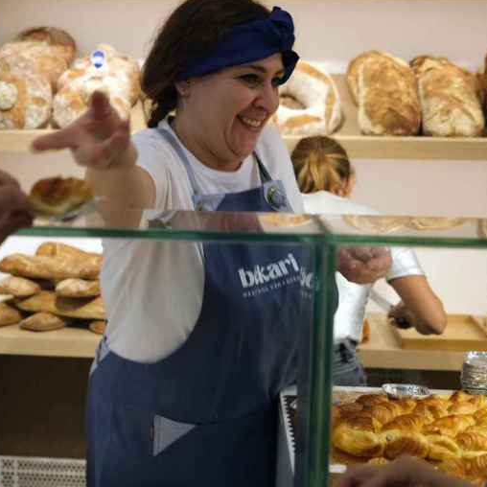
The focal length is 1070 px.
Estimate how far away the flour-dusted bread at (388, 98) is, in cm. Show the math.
Endpoints: (382, 51), (382, 136)
Physical size ≈ 27.1 cm
Size in pixels = 136 - 51 = 85 px
Depth = focal length · physical size / size in pixels = 1070 · 27.1 / 85 = 341.1 cm
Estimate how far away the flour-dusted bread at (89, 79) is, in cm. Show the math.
Endpoints: (55, 90), (140, 91)
Physical size ≈ 27.7 cm
Size in pixels = √((140 - 55)² + (91 - 90)²) = 85 px
Depth = focal length · physical size / size in pixels = 1070 · 27.7 / 85 = 348.7 cm
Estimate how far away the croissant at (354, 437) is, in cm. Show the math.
Endpoints: (331, 433), (382, 447)
Physical size ≈ 7.1 cm
Size in pixels = √((382 - 331)² + (447 - 433)²) = 53 px
Depth = focal length · physical size / size in pixels = 1070 · 7.1 / 53 = 143.3 cm
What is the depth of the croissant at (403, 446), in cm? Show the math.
Endpoints: (383, 449), (428, 446)
Physical size ≈ 6.2 cm
Size in pixels = √((428 - 383)² + (449 - 446)²) = 45 px
Depth = focal length · physical size / size in pixels = 1070 · 6.2 / 45 = 147.4 cm
